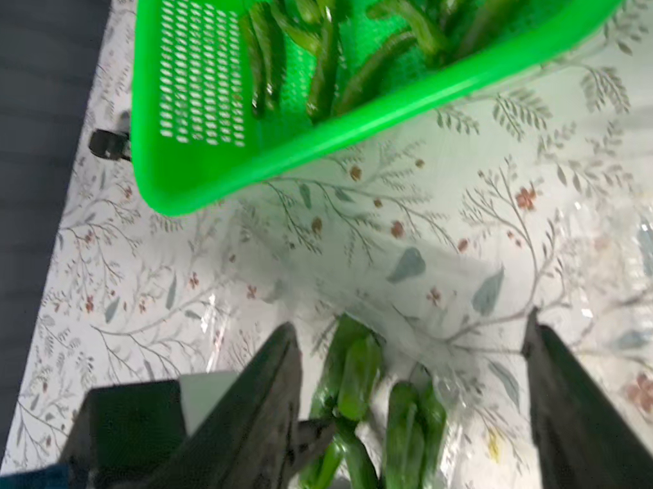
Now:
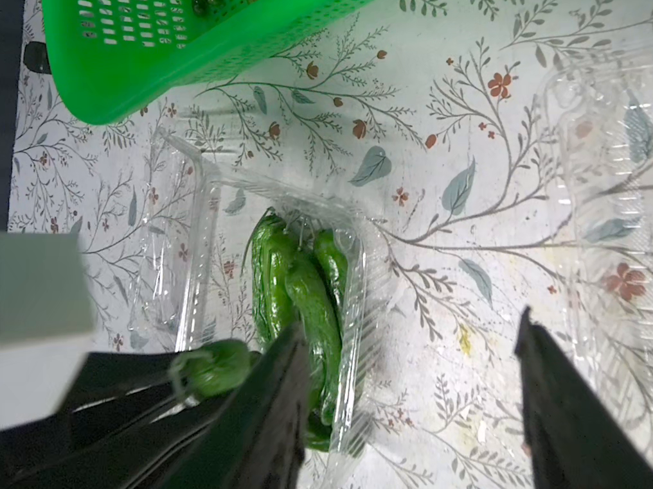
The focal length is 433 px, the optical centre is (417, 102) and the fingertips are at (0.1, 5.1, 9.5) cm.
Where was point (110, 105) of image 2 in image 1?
[182, 200]
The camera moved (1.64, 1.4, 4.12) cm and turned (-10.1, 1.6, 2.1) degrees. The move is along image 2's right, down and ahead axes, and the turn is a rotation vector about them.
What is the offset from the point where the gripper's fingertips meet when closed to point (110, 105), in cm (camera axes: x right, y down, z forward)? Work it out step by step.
Match in image 1: (182, 200)
Lens distortion: small
With the camera's turn undone = (182, 200) rotated by (10.1, -1.6, -2.1) degrees = (175, 132)
Shift in x = 175 - 110 = 65 px
Pixels from centre = 175 - 417 = -242 px
Depth = (focal length * move right - pixels from centre * move ahead) / shift = (433 * 1.64 - (-242) * 4.12) / 65 = (710.12 - (-997.04)) / 65 = 1707.16 / 65 = 26.3 cm
Right of the camera = (x - centre x) * depth / focal length = (110 - 417) * 26.3 / 433 = -18.6 cm
Down from the camera = (y - centre y) * depth / focal length = (105 - 102) * 26.3 / 433 = 0.2 cm
From the fingertips = (right, down, depth) - fingertips = (-18.6, 0.2, 26.3) - (0.1, 5.1, 9.5) = (-18.7, -4.9, 16.8) cm
Between the fingers? no
